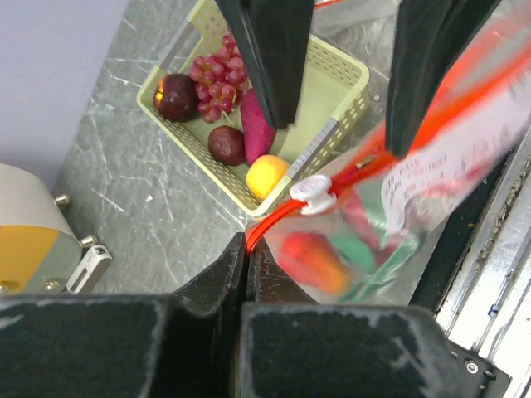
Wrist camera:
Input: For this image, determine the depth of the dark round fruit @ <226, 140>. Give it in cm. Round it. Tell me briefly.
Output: The dark round fruit @ <226, 140> is at a depth of 45 cm.
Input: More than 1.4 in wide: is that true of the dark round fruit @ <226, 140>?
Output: Yes
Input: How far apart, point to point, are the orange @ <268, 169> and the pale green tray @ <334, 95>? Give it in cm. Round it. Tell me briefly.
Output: Measured point to point, the orange @ <268, 169> and the pale green tray @ <334, 95> are 14 cm apart.
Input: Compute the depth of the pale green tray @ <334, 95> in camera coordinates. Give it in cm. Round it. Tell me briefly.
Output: The pale green tray @ <334, 95> lies at roughly 44 cm from the camera.
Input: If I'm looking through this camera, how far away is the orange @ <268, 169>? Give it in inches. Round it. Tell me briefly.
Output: Relative to the camera, the orange @ <268, 169> sits at a depth of 16 in.
